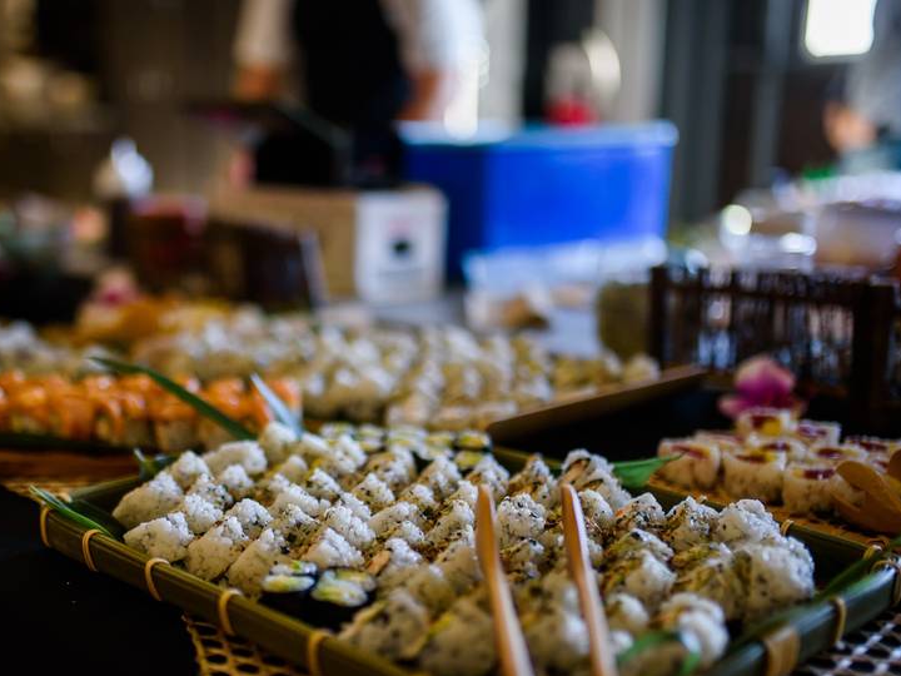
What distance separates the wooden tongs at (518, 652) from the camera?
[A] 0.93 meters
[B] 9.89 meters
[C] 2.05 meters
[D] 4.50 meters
[A] 0.93 meters
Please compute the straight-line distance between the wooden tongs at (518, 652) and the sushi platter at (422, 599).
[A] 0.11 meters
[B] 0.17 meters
[A] 0.11 meters
